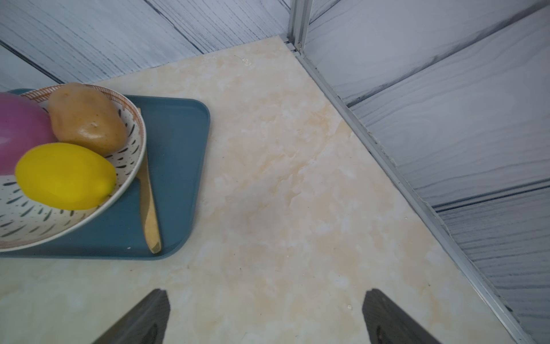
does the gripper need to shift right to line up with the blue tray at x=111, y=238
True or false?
false
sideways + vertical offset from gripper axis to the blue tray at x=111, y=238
18.2 cm left, 6.4 cm down
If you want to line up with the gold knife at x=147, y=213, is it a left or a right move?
left
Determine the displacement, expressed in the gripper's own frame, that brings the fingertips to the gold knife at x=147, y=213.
14.7 cm left, 4.6 cm down, 12.1 cm forward
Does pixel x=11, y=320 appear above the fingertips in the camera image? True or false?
false
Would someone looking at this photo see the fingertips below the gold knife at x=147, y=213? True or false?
true
